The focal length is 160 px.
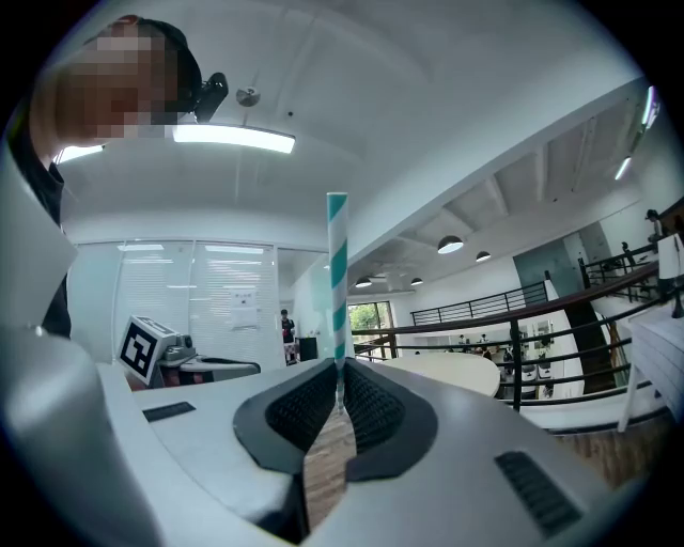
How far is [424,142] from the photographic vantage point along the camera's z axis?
4.545ft

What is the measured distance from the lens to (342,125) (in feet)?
5.632

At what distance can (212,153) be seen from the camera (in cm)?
155.1

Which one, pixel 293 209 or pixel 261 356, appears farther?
pixel 293 209

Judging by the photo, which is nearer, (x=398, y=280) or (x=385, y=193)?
(x=385, y=193)

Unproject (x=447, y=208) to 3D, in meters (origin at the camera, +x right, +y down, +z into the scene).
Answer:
(2.874, -1.839, 3.782)

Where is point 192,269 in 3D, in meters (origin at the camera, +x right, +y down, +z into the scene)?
(-1.836, -0.072, 1.551)

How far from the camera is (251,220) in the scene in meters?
2.136

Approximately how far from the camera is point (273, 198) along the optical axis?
2.398 meters

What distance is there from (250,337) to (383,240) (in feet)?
6.854

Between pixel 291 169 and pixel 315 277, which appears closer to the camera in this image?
pixel 291 169

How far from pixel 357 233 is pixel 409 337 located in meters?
6.957

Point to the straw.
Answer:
(337,267)

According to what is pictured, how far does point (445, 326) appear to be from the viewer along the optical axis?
130.1cm

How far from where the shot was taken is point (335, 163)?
2.256 meters

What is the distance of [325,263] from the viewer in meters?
2.749

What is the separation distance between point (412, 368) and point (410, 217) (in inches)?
57.95

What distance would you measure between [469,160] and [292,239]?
2370 mm
